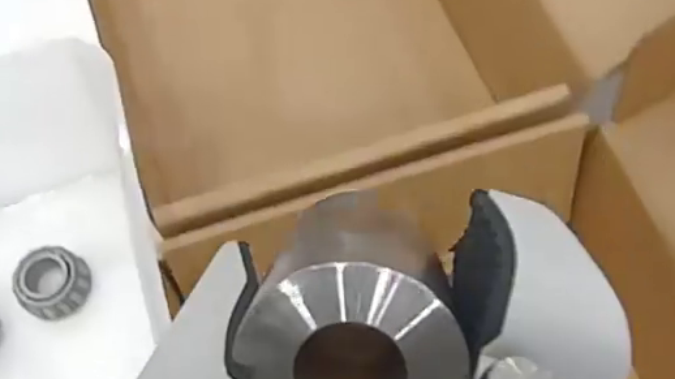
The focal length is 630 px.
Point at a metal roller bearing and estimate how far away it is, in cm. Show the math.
Location: (52, 279)
Edges: (17, 266), (86, 300)
Span in the image = √((86 − 17)² + (300 − 266)²) = 77 px
Physical span ≈ 3.9 cm
Depth = focal length × physical span ÷ span in the image = 630 × 3.9 ÷ 77 = 31.9 cm
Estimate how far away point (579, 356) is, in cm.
9.2
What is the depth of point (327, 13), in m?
0.387
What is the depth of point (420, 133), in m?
0.282
